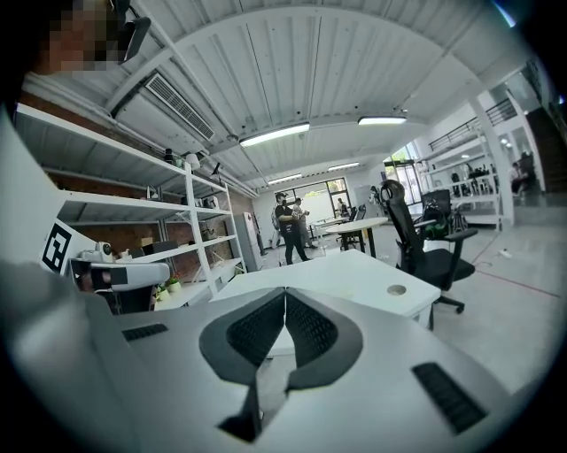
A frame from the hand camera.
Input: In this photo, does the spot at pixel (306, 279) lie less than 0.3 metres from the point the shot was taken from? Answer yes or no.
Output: No
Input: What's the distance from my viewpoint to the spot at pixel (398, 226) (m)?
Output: 0.929 metres
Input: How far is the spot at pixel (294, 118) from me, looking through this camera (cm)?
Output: 214.6 centimetres
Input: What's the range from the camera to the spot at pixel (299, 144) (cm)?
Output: 312.0 centimetres
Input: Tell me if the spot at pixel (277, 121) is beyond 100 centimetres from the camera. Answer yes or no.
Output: Yes
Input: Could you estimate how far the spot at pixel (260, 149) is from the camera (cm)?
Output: 296.5 centimetres
